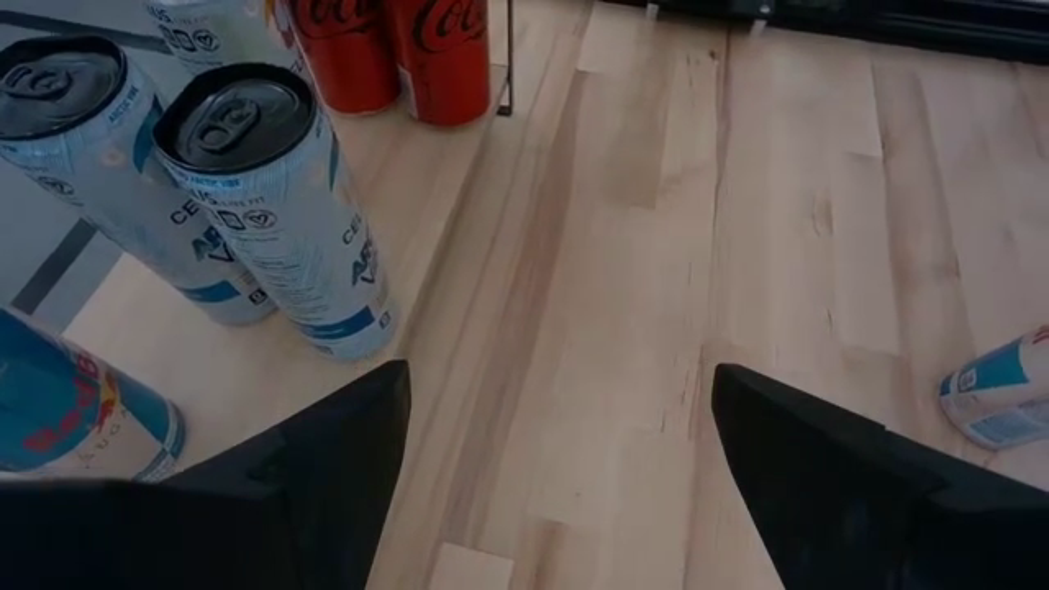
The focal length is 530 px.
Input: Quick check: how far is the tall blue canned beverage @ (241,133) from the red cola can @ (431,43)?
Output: Roughly 19.8 cm.
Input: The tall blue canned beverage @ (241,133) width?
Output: Roughly 5.1 cm.
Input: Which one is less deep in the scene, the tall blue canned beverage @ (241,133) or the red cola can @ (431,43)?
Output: The tall blue canned beverage.
